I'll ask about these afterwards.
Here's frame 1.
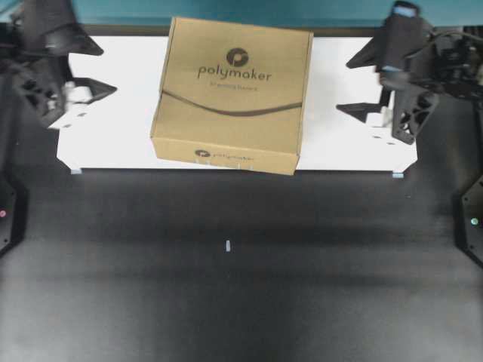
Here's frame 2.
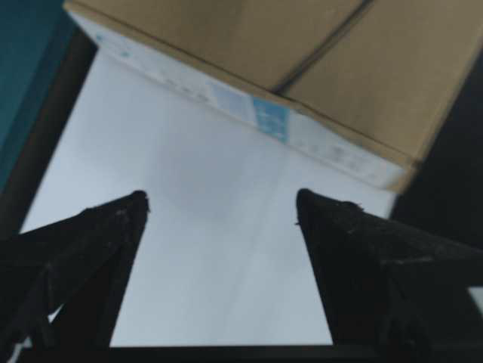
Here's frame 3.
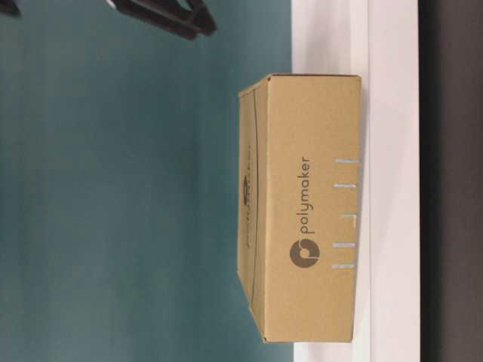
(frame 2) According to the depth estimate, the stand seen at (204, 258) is 0.302 meters from the camera.
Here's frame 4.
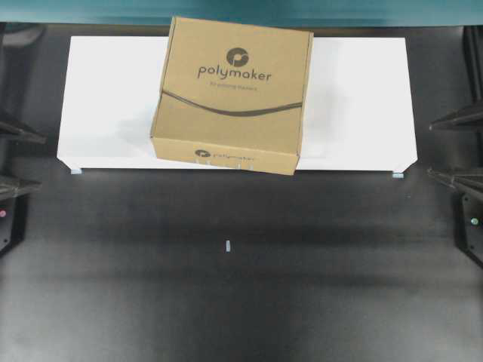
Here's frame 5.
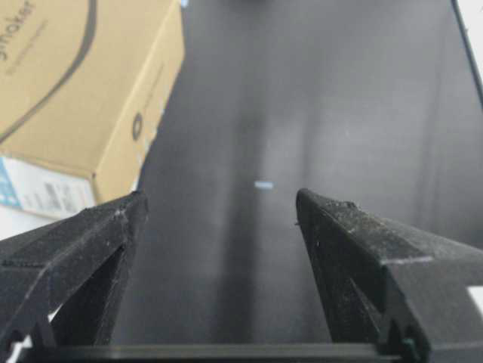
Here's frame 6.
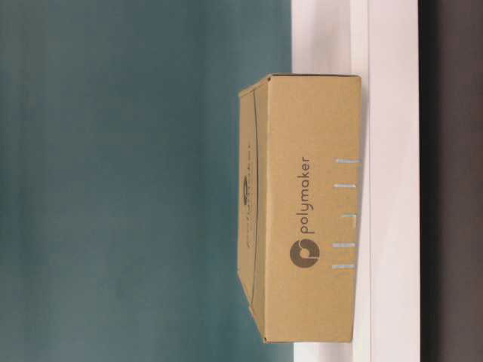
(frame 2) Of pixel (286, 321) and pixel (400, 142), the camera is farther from pixel (286, 321).
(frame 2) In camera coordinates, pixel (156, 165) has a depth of 0.311 meters.
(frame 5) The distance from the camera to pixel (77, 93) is 0.360 meters.
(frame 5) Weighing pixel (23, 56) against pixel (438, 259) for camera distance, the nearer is pixel (438, 259).
